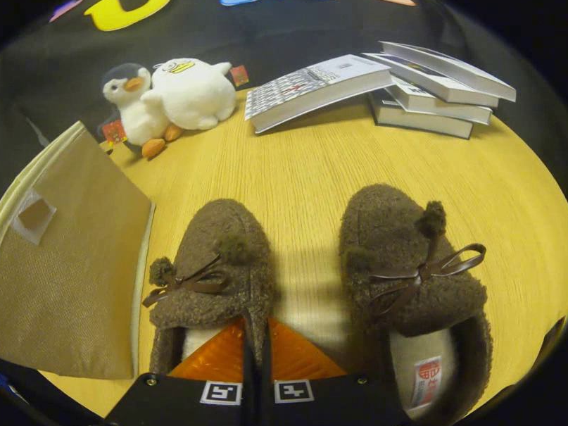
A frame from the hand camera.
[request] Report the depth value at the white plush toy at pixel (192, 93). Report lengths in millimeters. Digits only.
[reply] 338
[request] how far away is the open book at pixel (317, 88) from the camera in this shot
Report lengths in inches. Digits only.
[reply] 11.3
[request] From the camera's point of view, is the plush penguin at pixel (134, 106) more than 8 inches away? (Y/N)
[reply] Y
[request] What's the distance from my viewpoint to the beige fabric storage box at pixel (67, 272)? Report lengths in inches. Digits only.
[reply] 4.7
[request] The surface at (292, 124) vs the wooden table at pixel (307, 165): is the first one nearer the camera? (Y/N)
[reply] N
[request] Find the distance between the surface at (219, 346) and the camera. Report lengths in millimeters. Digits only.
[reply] 97
